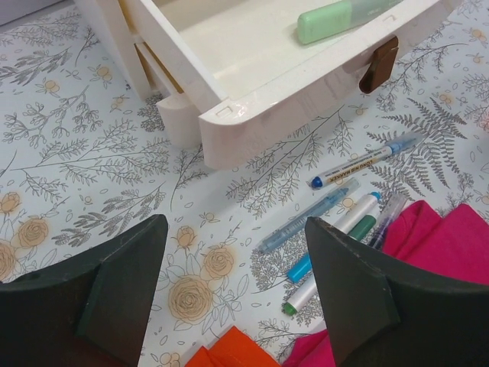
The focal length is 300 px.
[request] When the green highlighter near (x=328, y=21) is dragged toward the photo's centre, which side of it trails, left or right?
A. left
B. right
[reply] B
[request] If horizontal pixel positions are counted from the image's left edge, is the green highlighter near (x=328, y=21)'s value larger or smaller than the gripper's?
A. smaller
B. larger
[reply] B
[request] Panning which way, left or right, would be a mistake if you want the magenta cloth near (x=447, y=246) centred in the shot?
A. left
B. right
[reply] A
